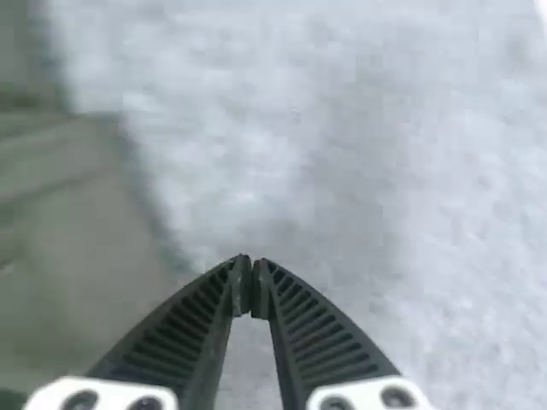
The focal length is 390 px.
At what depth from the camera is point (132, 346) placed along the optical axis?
0.285ft

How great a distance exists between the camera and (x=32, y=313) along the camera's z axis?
0.128 metres

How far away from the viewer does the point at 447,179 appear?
215 mm

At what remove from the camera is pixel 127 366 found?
0.082m

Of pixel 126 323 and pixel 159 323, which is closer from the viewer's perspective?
pixel 159 323

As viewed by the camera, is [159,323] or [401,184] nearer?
[159,323]

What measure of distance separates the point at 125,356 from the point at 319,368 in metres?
0.042

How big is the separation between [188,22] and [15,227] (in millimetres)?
94

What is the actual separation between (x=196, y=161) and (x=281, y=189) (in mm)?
40

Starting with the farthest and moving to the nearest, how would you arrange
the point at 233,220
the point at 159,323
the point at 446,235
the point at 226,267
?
the point at 446,235 > the point at 233,220 > the point at 226,267 > the point at 159,323

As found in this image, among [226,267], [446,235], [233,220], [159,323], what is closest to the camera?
[159,323]

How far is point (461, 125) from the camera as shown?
0.698ft

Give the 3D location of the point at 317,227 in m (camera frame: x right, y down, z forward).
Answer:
(0.023, 0.012, 0.184)

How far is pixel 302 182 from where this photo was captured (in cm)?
17.6

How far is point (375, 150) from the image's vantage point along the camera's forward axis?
0.191m

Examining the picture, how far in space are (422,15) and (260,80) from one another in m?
0.093

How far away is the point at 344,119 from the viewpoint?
18.1 cm

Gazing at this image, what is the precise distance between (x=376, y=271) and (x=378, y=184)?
0.045 m

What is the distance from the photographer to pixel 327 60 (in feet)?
0.564

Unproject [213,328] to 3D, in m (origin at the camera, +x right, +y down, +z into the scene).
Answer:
(-0.014, 0.032, 0.098)

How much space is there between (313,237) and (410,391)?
11.1 cm

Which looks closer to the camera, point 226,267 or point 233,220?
point 226,267

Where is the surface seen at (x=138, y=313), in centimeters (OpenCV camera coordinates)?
(-4.8, 4.2, 14.4)
